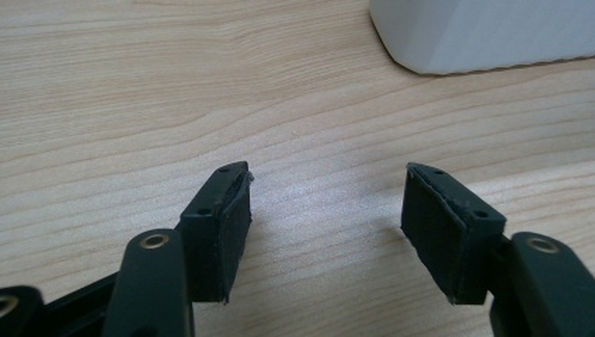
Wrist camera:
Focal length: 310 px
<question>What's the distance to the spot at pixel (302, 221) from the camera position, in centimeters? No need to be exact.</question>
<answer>11 cm</answer>
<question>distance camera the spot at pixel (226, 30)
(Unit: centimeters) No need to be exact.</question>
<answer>16 cm</answer>
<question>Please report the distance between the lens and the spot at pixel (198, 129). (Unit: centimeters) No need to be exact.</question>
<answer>13 cm</answer>
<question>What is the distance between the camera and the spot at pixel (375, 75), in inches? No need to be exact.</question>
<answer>6 in</answer>
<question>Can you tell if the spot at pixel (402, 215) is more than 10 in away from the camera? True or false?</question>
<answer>false</answer>
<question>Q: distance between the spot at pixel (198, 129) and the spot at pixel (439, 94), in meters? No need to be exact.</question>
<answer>0.11 m</answer>
